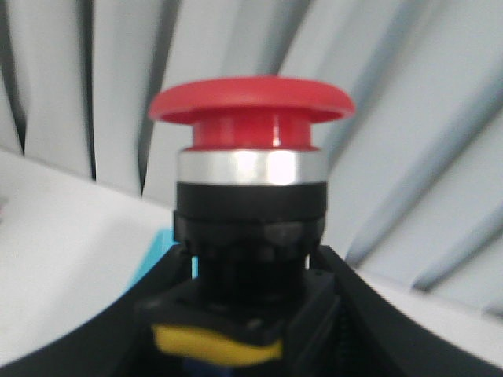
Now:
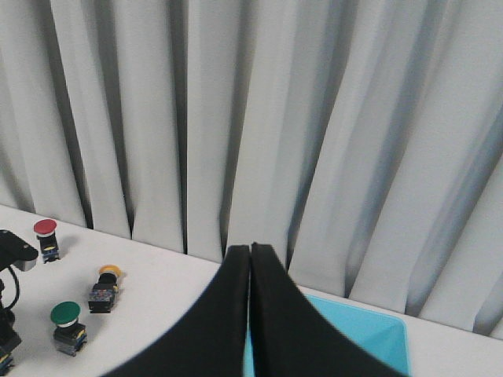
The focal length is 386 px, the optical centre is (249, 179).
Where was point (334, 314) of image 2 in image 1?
hidden
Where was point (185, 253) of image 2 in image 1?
[93, 178]
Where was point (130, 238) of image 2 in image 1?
[21, 154]
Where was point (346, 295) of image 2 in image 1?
hidden
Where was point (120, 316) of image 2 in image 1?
out of view
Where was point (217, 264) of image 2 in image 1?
[133, 198]
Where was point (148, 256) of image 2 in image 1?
[42, 179]
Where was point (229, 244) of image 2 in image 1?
[148, 177]
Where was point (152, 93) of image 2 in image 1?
out of view
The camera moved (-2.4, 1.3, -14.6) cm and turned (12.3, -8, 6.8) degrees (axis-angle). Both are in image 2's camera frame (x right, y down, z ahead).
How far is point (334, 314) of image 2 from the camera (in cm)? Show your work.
In image 1: hidden, so can't triangulate
Depth ≈ 59.0 cm
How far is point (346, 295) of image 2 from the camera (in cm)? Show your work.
In image 1: hidden, so can't triangulate
Depth ≈ 75.2 cm
